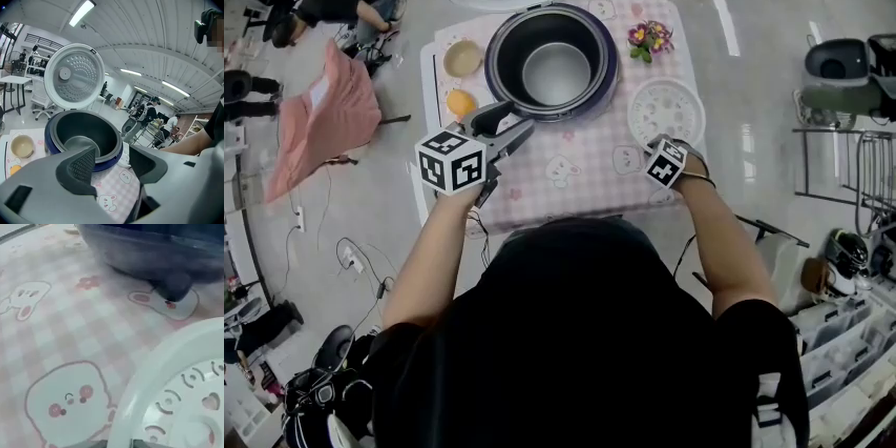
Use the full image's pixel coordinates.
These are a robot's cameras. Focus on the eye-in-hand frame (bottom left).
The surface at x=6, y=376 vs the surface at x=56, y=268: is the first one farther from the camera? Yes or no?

no

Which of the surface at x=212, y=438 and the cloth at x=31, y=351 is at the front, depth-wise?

the surface at x=212, y=438

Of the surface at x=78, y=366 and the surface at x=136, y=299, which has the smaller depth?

the surface at x=78, y=366

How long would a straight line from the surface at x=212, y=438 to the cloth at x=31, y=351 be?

~0.200 meters

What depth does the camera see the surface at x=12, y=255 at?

~0.355 meters

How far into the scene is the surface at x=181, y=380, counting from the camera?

~0.120 meters

